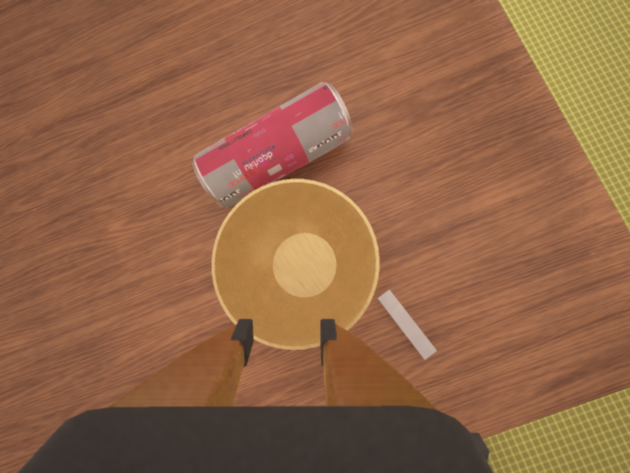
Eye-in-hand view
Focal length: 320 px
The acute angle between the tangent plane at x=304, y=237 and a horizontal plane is 1°.
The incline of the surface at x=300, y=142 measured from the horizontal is 42°.
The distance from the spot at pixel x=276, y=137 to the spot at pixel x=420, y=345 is 20.8 cm.
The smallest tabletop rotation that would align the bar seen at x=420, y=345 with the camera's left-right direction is 53°.
